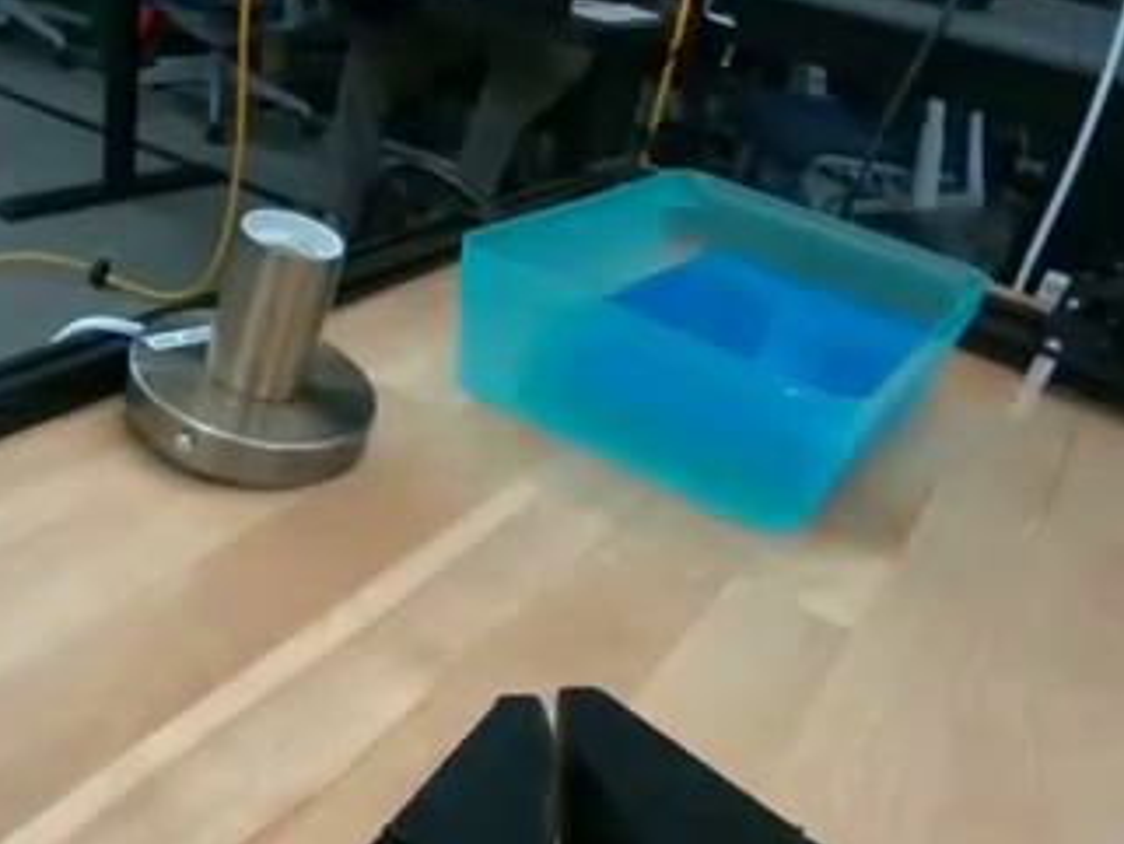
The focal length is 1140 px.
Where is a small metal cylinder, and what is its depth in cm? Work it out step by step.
Location: (285, 264)
Edges: (248, 393), (299, 214)
Apparent size = sqrt((299 - 248)**2 + (393 - 214)**2) = 186 px
Physical size ~ 6.8 cm
Depth = focal length * physical size / apparent size = 1140 * 6.8 / 186 = 41.7 cm
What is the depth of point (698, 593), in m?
0.42
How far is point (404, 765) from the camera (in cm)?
32.0
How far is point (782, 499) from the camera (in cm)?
45.3
